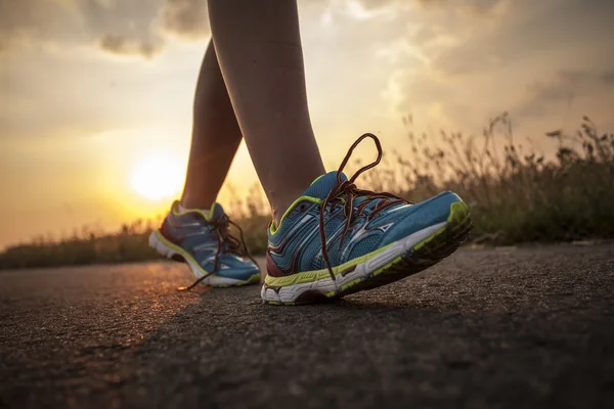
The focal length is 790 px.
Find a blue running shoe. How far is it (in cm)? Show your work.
Pixel: (357, 238)
Edge pixels: (267, 261), (468, 210)
Span in the image = √((468 - 267)² + (261 - 210)²) = 207 px
Real span ≈ 26.2 cm
Distance from the camera = focal length · real span / span in the image = 790 · 26.2 / 207 = 100.0 cm
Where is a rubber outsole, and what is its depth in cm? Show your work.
Pixel: (398, 263)
Edge pixels: (263, 302), (470, 228)
Span in the image = √((470 - 263)² + (302 - 228)²) = 220 px
Real span ≈ 25.8 cm
Distance from the camera = focal length · real span / span in the image = 790 · 25.8 / 220 = 92.6 cm
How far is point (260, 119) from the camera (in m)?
1.066
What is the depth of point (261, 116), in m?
1.065
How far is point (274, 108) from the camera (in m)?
1.063
